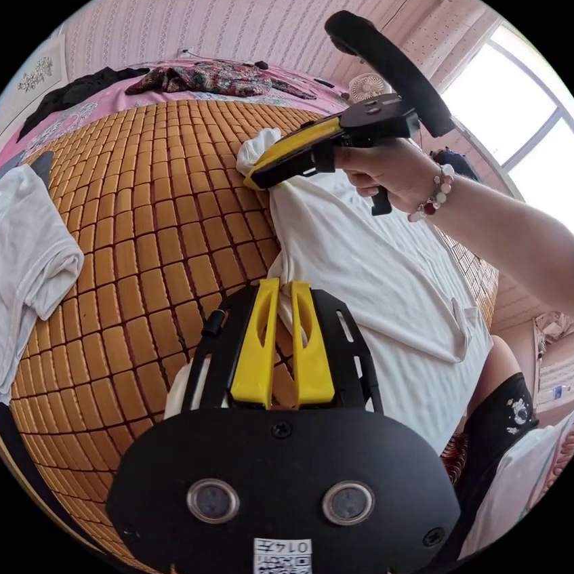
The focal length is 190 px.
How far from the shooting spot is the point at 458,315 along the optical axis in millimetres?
285

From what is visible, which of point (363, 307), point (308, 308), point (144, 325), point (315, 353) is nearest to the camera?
point (315, 353)

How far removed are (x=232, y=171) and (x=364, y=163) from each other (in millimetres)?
178

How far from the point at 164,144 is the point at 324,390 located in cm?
35.4

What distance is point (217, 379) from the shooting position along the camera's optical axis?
65 millimetres

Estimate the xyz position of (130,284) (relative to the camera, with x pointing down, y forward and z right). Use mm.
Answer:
(-1, 137, -140)

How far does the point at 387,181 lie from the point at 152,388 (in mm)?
255

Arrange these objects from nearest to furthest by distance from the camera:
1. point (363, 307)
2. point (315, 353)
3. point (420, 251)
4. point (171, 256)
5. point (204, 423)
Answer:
point (204, 423) < point (315, 353) < point (171, 256) < point (363, 307) < point (420, 251)

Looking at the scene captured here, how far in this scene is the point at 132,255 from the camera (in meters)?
0.145

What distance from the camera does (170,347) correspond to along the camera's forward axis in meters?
0.134

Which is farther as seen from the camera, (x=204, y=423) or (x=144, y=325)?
(x=144, y=325)

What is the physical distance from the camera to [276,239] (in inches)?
8.12

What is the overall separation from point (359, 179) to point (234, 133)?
260 mm

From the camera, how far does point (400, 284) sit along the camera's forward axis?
0.250 metres

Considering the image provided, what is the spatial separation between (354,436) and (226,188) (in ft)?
0.820

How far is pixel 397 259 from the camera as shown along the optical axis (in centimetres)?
27.0

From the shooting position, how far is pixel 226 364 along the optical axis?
0.070 metres

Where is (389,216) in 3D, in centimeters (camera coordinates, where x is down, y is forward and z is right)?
(-13.2, 31.7, 19.5)

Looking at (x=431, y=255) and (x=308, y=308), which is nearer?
(x=308, y=308)

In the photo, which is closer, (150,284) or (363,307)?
(150,284)

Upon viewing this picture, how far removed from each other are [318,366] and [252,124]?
1.418 feet

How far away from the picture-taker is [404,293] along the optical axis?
24.6 centimetres

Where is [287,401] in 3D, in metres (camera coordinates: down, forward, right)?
(0.098, 0.147, 0.000)
